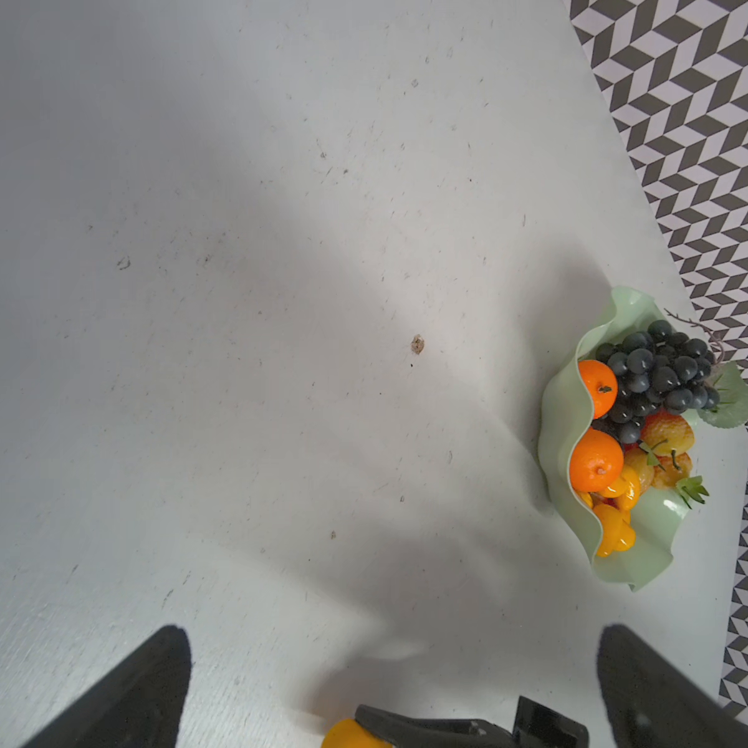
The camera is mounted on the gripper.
Q: Relative to the gripper, how far over to the left or right is the soft green leaf @ (x=730, y=401)?
(A) 31 cm to the left
(B) 31 cm to the right
A: B
Q: Does the TCP fall short of the soft green leaf @ (x=730, y=401) after 13 cm along its heading?
(A) Yes
(B) No
A: A
